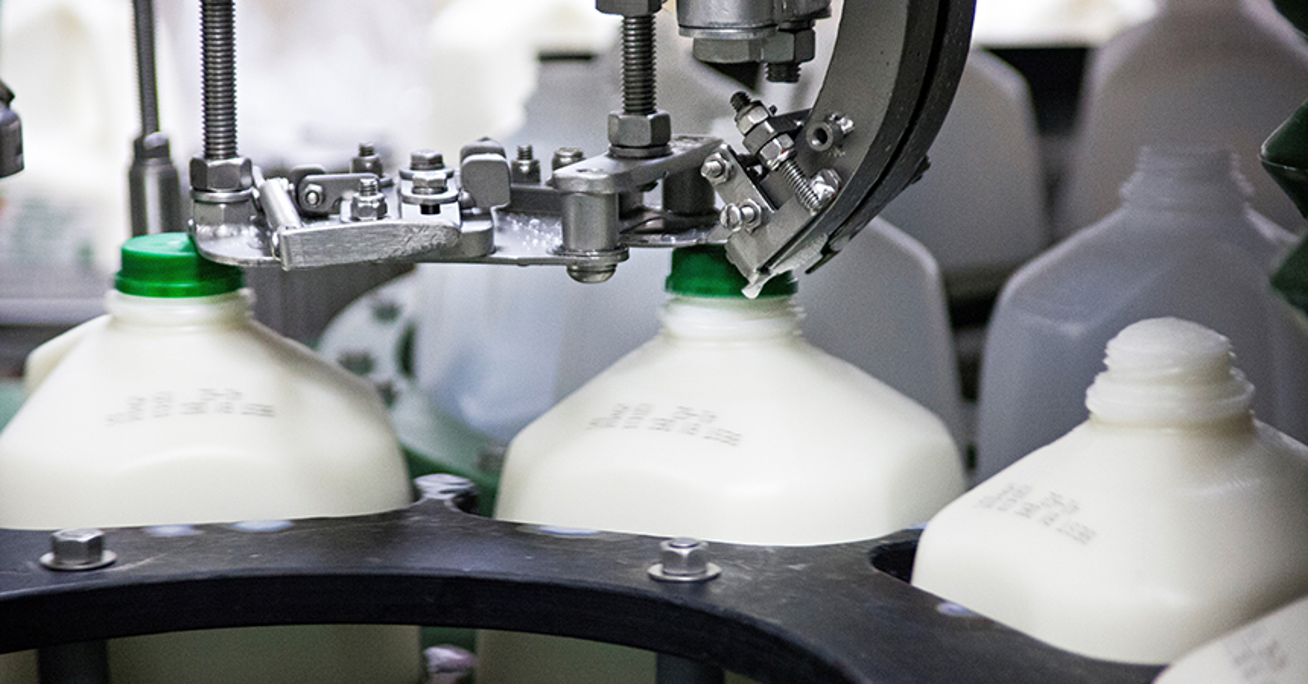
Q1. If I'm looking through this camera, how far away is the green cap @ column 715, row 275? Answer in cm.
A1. Depth: 67.8 centimeters.

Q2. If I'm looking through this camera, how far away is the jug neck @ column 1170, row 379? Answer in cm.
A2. Depth: 59.2 centimeters.

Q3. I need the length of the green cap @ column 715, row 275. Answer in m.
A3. I'd say 0.037 meters.

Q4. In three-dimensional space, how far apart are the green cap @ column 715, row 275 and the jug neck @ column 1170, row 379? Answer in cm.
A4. Around 14.7 centimeters.

